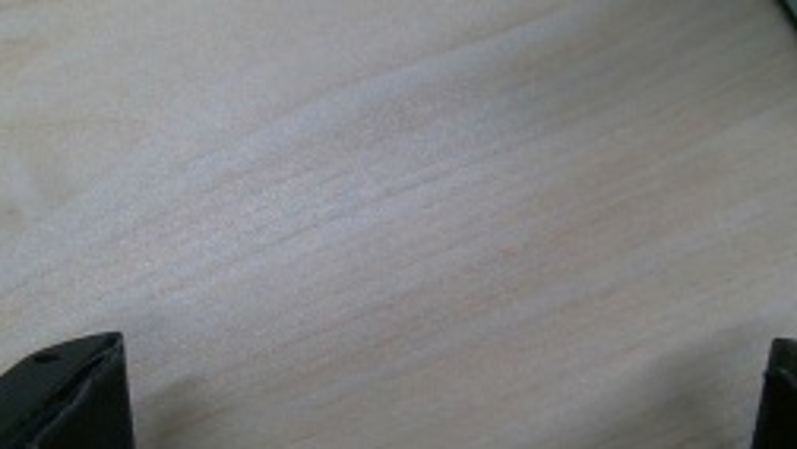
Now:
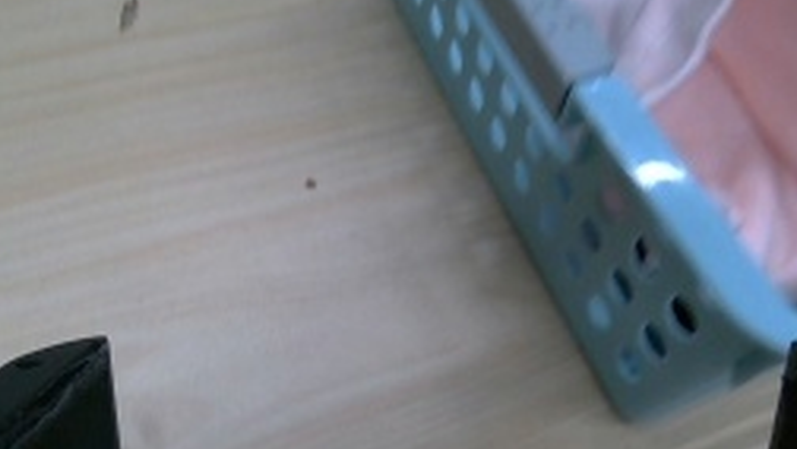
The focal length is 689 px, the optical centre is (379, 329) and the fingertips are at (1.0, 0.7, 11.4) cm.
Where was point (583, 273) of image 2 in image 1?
out of view
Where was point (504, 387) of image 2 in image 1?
[639, 70]
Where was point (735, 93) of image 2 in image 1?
out of view
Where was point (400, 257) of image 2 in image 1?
out of view
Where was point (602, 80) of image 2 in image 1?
out of view
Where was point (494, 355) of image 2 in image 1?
[621, 18]
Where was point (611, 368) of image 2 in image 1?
out of view
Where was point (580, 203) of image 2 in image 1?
out of view
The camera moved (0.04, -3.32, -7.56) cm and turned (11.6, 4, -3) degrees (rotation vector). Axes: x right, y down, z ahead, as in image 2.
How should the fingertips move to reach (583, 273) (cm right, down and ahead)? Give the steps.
In image 1: out of view, so can't triangulate
Depth ~ 18.2 cm
Right of the camera = (x - centre x) * depth / focal length = (583 - 379) * 18.2 / 689 = 5.4 cm
Down from the camera = (y - centre y) * depth / focal length = (273 - 329) * 18.2 / 689 = -1.5 cm
From the fingertips = (right, down, depth) - fingertips = (5.4, -1.5, 18.2) - (1.0, 0.7, 11.4) = (4.4, -2.2, 6.8) cm
Would closing now pinch that exact spot? no
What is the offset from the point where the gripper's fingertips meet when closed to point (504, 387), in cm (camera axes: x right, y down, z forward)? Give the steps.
In image 1: (639, 70)
Lens distortion: small
Corrected for the turn = (639, 70) rotated by (-11.6, -4, 3) degrees = (583, 235)
Disparity in y = 235 - 387 = -152 px
Pixels from centre = 235 - 329 = -94 px
Depth = (focal length * move down - pixels from centre * move ahead) / disparity = (689 * (-3.32) - (-94) * (-7.56)) / (-152) = (-2287.48 - 710.64) / (-152) = -2998.12 / (-152) = 19.7 cm
Right of the camera = (x - centre x) * depth / focal length = (504 - 379) * 19.7 / 689 = 3.6 cm
Down from the camera = (y - centre y) * depth / focal length = (387 - 329) * 19.7 / 689 = 1.7 cm
From the fingertips = (right, down, depth) - fingertips = (3.6, 1.7, 19.7) - (1.0, 0.7, 11.4) = (2.6, 1.0, 8.3) cm
Would closing now pinch that exact spot? no
